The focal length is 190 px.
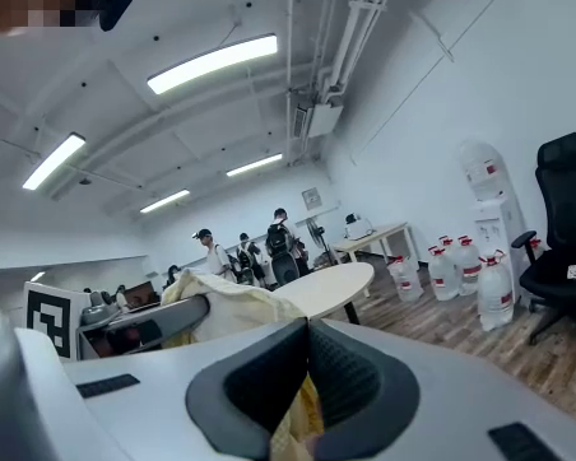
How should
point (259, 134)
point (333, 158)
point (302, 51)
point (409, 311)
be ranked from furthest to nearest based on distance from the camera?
point (333, 158), point (259, 134), point (302, 51), point (409, 311)

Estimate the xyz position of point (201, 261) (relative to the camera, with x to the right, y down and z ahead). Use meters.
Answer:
(-2.674, 0.973, 5.706)

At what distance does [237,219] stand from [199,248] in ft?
4.995

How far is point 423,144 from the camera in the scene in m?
1.924

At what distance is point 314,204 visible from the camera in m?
6.005

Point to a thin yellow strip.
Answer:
[287,443]

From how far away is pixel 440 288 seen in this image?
67.25 inches

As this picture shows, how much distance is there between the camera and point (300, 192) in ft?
19.718

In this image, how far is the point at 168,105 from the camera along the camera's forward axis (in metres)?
2.570

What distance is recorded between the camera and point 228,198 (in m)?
5.866

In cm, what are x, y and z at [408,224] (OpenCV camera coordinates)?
(203.1, -8.7, 286.6)

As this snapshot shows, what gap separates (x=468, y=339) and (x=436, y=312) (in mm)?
568

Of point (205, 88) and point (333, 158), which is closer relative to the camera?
point (205, 88)

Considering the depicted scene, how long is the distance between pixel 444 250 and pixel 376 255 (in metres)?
3.374

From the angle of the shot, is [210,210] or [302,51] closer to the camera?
[302,51]

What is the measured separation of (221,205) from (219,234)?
912 millimetres

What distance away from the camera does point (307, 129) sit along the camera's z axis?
374.3cm

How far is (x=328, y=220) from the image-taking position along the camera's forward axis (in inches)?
236.48
